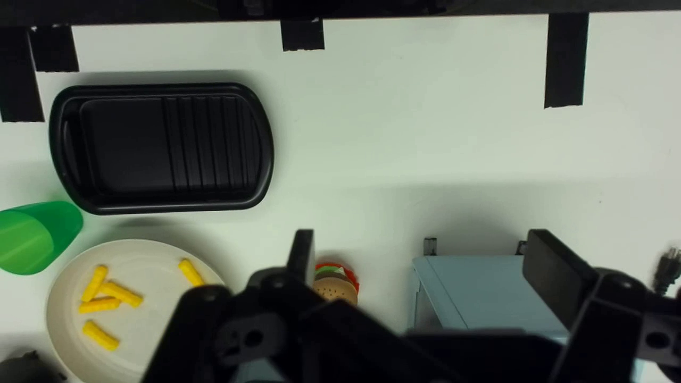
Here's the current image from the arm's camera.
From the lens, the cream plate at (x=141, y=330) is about 55.2 cm away.
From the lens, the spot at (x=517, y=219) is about 53.9 cm away.
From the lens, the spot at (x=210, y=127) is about 48.1 cm away.
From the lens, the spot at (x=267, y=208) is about 51.7 cm away.
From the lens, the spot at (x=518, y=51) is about 47.8 cm away.
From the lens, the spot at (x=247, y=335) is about 11.3 cm away.
